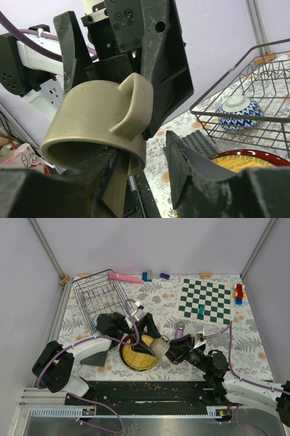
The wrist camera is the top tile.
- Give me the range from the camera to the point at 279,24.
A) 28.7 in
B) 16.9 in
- A
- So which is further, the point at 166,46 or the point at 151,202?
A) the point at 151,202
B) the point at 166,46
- A
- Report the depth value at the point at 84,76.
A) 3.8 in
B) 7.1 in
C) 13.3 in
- B
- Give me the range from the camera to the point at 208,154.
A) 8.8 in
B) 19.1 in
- B
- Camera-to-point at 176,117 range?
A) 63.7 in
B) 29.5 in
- B
